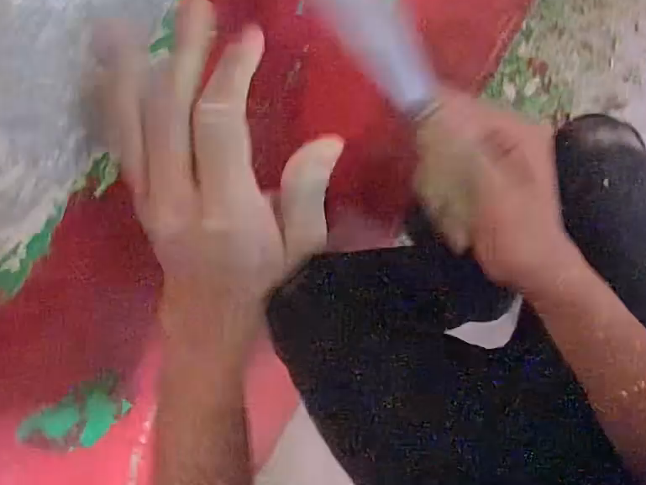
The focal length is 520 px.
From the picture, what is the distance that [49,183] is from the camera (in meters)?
0.247

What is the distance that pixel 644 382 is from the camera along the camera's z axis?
11.44 inches

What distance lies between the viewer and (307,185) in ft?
0.711

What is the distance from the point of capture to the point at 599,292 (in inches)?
11.27

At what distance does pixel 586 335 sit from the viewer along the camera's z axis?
298mm

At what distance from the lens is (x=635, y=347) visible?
0.950 ft

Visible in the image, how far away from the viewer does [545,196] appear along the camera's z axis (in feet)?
0.884
